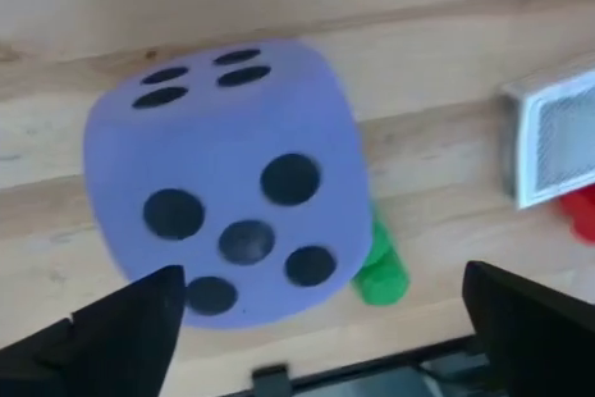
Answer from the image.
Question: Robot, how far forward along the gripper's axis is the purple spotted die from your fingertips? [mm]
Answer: 8 millimetres

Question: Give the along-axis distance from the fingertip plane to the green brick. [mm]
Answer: 85 millimetres

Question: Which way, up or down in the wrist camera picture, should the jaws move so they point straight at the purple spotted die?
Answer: up

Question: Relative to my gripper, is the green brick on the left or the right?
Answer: right

